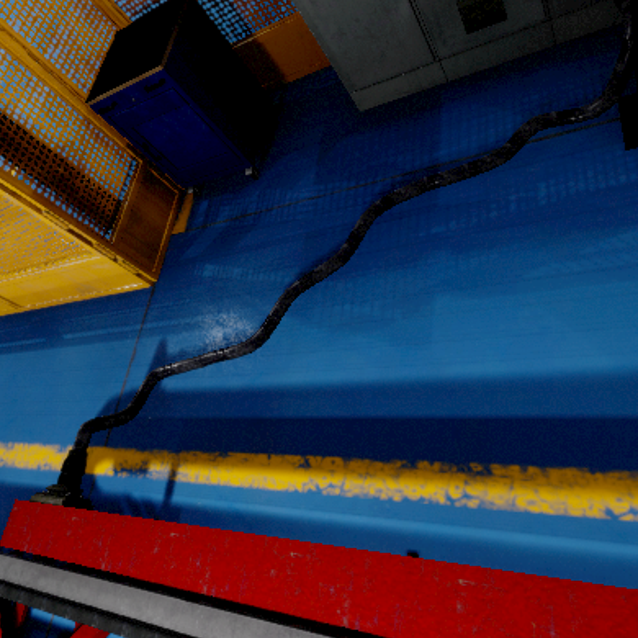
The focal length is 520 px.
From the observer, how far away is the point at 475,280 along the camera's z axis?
9.71ft

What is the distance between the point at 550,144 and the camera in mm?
3088

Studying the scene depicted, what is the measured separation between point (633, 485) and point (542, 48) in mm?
2720

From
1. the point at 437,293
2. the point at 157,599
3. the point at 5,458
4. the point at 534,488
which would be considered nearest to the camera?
the point at 534,488

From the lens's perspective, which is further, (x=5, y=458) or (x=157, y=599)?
(x=5, y=458)

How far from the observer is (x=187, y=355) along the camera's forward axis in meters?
3.88

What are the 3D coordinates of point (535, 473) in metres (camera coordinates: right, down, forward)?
(0.96, 0.68, 2.41)

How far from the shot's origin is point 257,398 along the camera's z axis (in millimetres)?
3376

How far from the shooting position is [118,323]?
449 cm

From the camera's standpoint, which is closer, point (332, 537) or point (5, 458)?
point (332, 537)

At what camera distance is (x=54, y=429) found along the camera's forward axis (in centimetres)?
430

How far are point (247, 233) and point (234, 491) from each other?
1976 millimetres

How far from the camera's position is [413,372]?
2912 millimetres

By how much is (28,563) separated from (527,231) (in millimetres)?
3568

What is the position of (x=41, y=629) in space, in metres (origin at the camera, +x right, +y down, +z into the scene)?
(-1.83, 2.03, 3.46)

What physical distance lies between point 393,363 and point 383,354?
91mm

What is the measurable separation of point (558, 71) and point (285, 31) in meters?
2.24

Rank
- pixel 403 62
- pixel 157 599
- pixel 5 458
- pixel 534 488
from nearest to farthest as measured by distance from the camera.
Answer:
pixel 534 488 < pixel 157 599 < pixel 403 62 < pixel 5 458

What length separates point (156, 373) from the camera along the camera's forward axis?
3.83 metres

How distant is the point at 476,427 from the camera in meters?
2.62

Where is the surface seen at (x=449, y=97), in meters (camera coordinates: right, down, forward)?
(0.91, -1.57, 3.66)

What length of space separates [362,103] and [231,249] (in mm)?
1521

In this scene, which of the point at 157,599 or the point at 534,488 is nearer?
the point at 534,488
